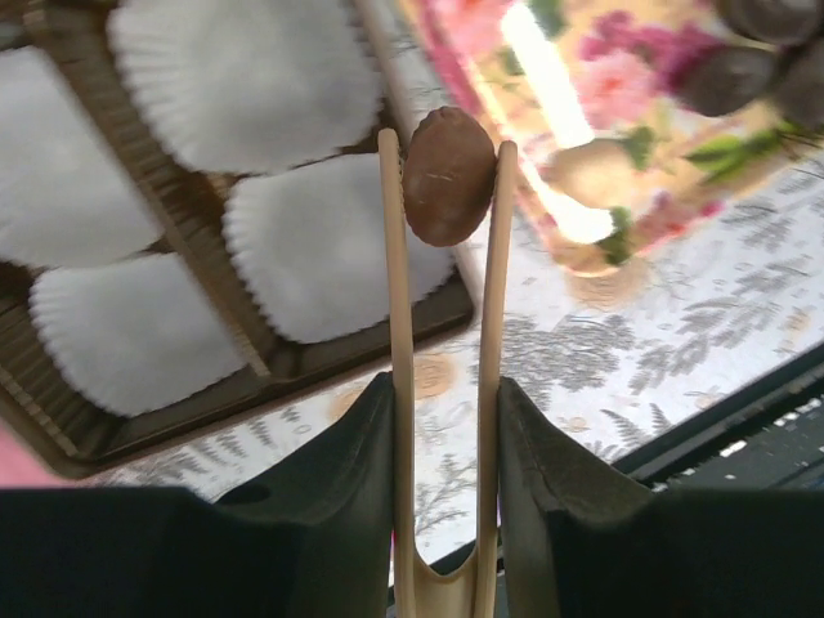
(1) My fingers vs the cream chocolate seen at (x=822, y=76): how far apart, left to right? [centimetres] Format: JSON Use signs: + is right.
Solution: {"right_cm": 14.6}
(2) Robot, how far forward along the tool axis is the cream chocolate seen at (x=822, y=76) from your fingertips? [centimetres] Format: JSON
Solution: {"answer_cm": 13.0}
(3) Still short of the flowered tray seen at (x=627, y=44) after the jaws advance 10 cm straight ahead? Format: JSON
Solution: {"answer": true}
